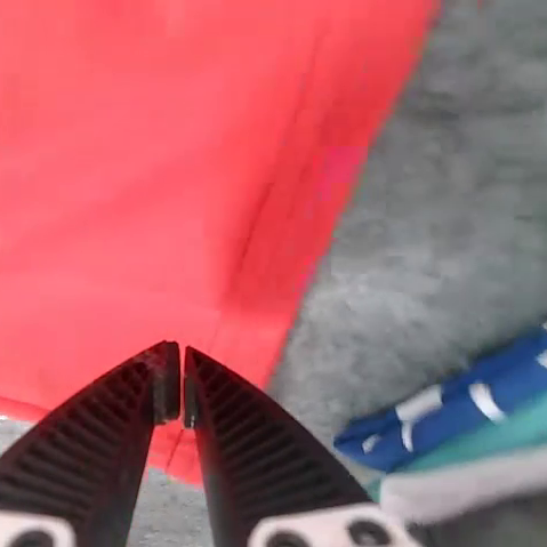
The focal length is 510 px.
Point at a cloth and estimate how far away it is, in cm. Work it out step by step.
Position in the image: (504, 379)
Edge pixels: (451, 378), (475, 426)
Span in the image = √((475 − 451)² + (426 − 378)²) = 54 px
Actual span ≈ 1.5 cm
Depth = focal length × actual span ÷ span in the image = 510 × 1.5 ÷ 54 = 14.2 cm
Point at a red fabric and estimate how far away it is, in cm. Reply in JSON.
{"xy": [151, 188], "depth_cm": 12.2}
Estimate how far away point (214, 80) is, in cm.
10.5
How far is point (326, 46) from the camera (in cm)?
10.0
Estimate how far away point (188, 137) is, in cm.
11.3
